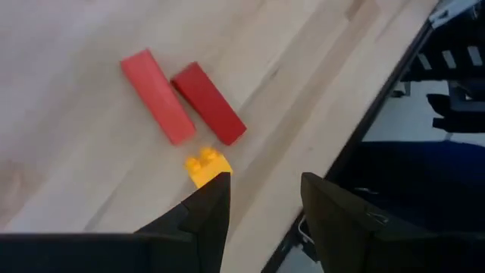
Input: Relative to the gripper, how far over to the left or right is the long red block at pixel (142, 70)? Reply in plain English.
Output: For the long red block at pixel (142, 70): 3.4 inches to the left.
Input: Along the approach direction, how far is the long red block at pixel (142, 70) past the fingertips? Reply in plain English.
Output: Looks like 3.6 inches.
